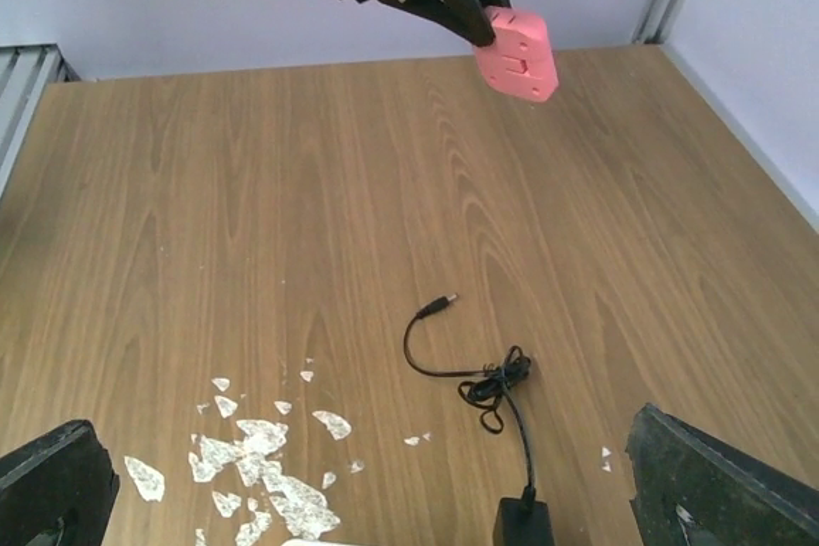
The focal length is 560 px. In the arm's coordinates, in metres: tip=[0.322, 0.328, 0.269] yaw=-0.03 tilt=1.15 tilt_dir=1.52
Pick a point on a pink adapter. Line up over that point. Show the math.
Pink adapter: pixel (517, 64)
Going straight down, the gripper lands: below the picture
Error right in the picture ≈ 0.104 m
Error up in the picture ≈ 0.301 m
Picture right, in the arm's axes = (cos(yaw), sin(yaw)) = (cos(-0.03), sin(-0.03)) = (1.000, -0.030)
Picture up, in the arm's axes = (-sin(yaw), cos(yaw)) = (0.030, 1.000)
Move = error right × picture right + error up × picture up = 0.104 × (1.000, -0.030) + 0.301 × (0.030, 1.000) = (0.113, 0.298) m
Goal = tip + move = (0.322, 0.328) + (0.113, 0.298) = (0.435, 0.626) m
Distance to move = √(0.113² + 0.298²) = 0.319 m
Lined up before moving (within 0.02 m)? 0.319 ≥ 0.02, so no
